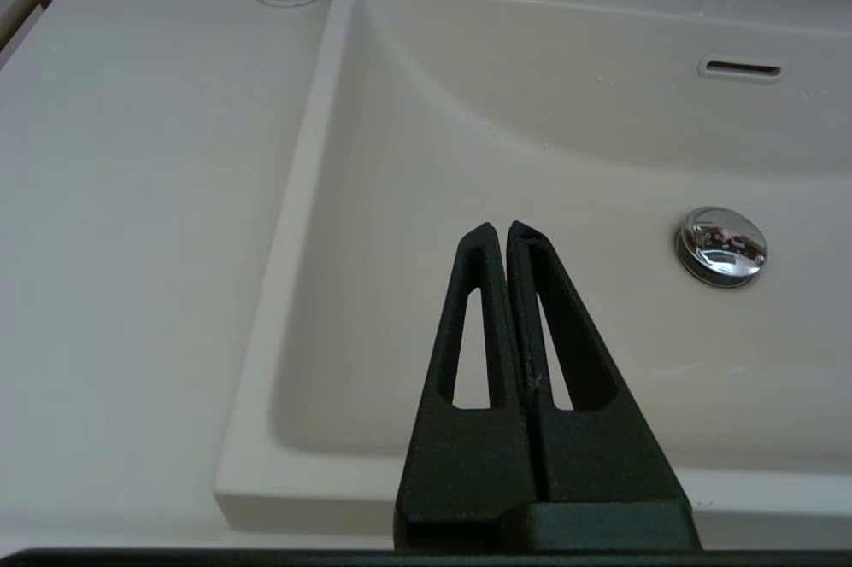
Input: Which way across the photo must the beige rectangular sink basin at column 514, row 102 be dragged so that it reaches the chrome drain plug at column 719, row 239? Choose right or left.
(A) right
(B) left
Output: (A) right
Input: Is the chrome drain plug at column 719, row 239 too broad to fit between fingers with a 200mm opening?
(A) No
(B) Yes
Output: (A) No
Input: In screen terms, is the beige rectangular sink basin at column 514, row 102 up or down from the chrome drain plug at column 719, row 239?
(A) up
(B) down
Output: (A) up
